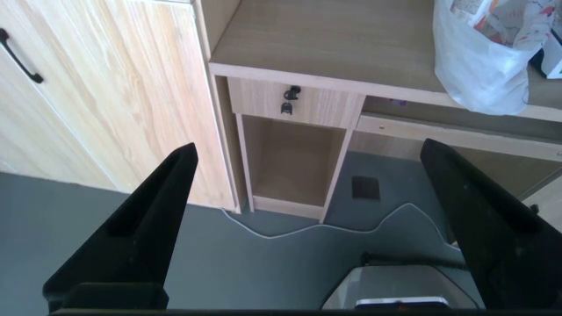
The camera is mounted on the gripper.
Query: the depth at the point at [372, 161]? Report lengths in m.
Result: 1.312
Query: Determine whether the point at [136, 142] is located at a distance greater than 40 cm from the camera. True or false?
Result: true
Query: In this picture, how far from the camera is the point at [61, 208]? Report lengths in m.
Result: 1.159
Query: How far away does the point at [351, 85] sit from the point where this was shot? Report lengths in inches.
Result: 21.8
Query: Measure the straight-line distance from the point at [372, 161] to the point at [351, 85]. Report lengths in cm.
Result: 82.0
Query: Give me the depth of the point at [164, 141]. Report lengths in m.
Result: 0.805
